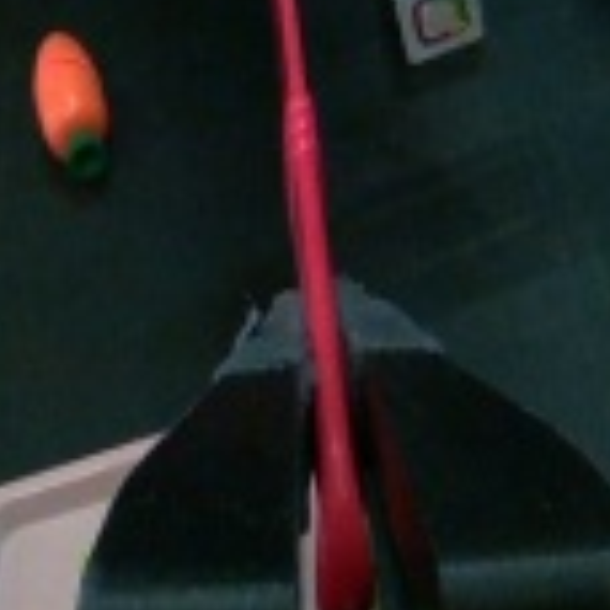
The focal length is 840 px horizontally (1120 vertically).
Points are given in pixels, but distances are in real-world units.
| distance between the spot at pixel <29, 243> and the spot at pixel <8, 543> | 13.1cm |
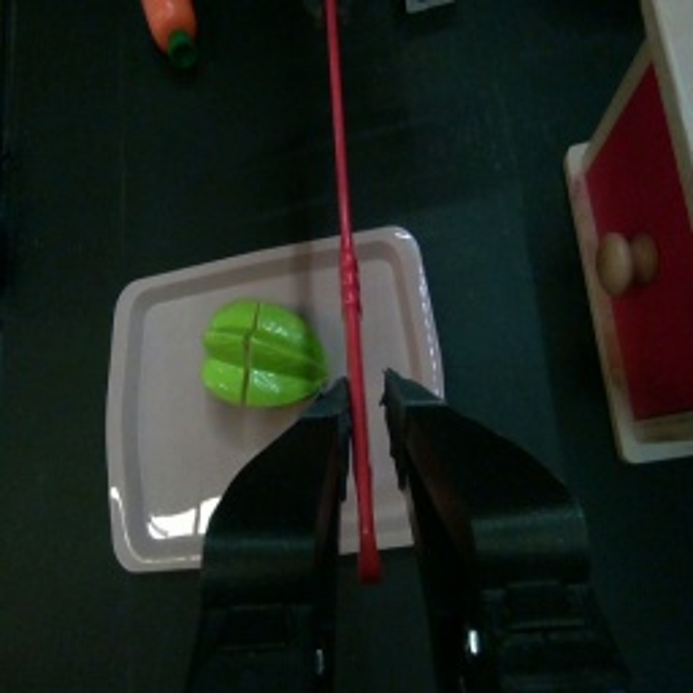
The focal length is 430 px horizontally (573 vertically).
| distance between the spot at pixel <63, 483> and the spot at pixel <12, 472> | 4.4cm |
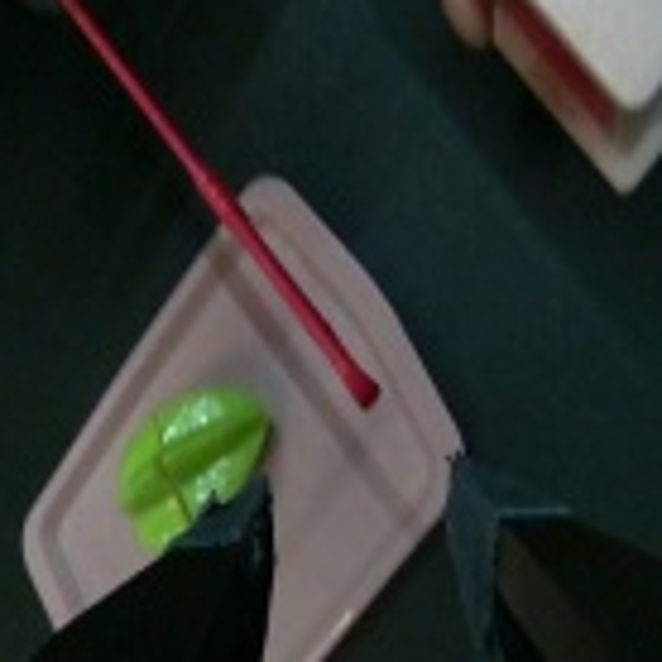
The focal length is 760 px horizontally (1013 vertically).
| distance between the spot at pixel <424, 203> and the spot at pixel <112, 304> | 17.7cm |
